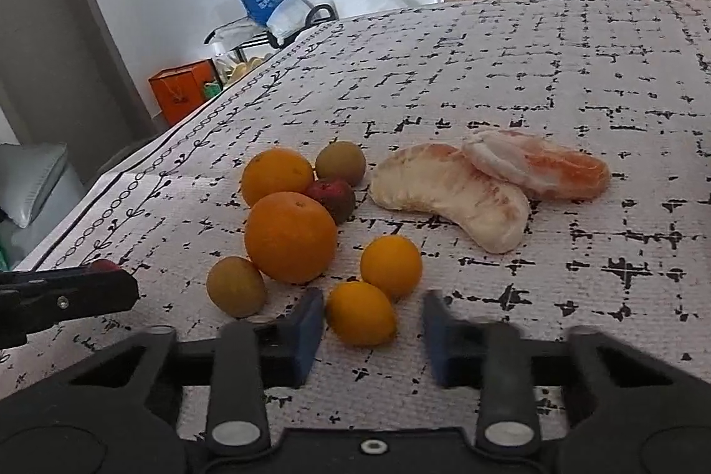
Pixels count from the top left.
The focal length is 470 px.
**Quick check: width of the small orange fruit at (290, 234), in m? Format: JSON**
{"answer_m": 0.041}

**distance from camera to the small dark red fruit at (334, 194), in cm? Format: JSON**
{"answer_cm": 22.7}

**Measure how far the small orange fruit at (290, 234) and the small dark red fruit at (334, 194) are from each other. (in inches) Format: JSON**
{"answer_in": 1.8}

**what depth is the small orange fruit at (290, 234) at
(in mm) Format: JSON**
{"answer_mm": 188}

